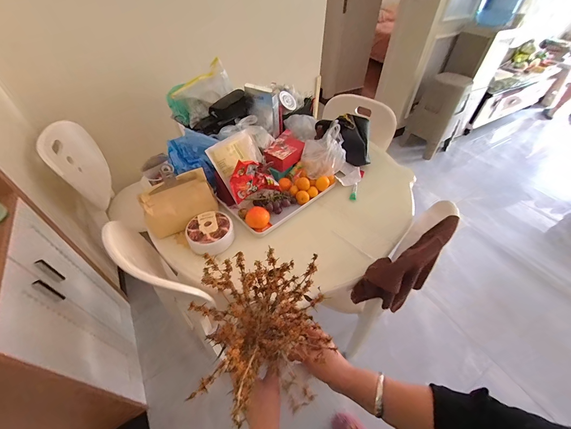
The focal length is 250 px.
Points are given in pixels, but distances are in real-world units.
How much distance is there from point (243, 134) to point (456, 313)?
1422 millimetres

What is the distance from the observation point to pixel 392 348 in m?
1.315

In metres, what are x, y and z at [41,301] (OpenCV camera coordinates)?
(-0.693, 0.246, 0.718)

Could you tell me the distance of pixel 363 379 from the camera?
39.7cm

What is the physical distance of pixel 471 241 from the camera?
66.06 inches

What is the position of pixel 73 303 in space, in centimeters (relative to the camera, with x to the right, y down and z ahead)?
(-71.1, 29.7, 85.1)

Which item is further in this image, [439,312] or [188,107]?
[439,312]

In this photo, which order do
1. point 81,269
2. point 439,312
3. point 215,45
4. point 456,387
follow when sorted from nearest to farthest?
point 81,269 < point 456,387 < point 439,312 < point 215,45

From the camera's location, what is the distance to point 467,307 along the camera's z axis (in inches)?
54.22

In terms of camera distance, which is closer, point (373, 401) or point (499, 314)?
point (373, 401)

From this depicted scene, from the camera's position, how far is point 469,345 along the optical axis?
125.8 cm

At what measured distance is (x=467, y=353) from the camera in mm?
1237

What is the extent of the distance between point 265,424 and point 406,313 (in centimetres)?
121.3

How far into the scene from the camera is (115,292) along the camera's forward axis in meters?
1.226

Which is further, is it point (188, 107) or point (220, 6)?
point (220, 6)

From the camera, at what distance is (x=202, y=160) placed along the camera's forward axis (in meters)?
0.881

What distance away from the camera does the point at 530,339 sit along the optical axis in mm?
1482

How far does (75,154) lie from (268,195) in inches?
35.38

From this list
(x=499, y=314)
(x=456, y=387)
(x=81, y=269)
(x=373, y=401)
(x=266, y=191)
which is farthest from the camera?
(x=499, y=314)

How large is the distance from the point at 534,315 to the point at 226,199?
1.922 meters

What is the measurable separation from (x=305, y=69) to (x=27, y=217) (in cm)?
151.3

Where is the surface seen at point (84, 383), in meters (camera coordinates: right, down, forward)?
(-0.597, 0.501, 0.752)

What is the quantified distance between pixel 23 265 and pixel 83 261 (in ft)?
1.192
